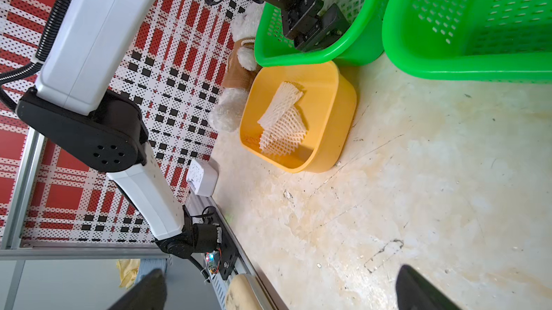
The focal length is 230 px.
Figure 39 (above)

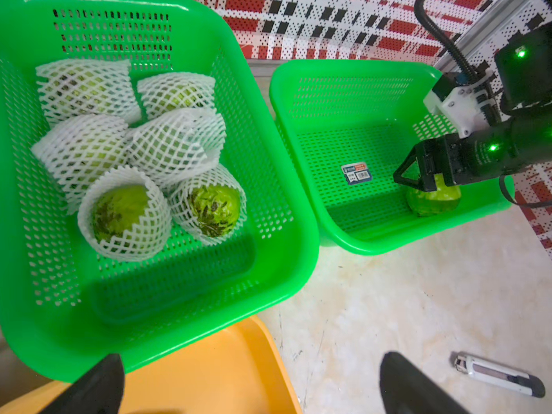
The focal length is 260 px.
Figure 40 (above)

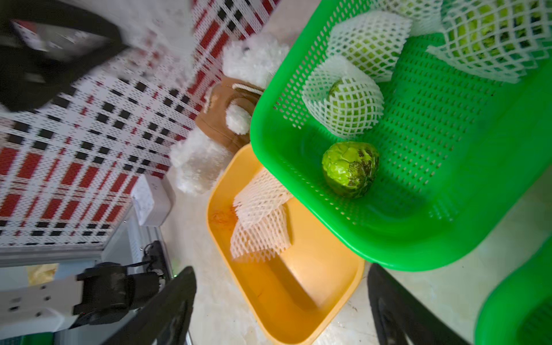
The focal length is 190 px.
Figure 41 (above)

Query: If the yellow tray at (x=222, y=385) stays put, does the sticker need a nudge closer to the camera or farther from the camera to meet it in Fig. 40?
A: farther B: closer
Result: B
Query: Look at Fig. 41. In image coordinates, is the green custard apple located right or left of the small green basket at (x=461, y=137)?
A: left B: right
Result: A
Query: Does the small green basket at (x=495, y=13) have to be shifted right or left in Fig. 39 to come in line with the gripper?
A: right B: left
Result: B
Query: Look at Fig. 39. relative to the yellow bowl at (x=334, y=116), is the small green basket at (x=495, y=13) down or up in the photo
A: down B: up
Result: B
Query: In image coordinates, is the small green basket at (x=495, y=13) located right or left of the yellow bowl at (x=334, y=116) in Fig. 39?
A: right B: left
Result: A
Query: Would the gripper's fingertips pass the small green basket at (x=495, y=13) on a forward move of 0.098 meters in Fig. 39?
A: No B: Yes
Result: A
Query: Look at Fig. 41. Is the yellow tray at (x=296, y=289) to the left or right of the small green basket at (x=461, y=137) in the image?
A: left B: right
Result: A
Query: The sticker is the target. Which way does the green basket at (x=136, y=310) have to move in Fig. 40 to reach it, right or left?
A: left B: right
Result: B
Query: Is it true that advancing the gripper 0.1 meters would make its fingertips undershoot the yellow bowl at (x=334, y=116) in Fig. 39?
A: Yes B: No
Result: A
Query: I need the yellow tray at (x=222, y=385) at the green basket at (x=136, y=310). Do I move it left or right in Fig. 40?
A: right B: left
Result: B
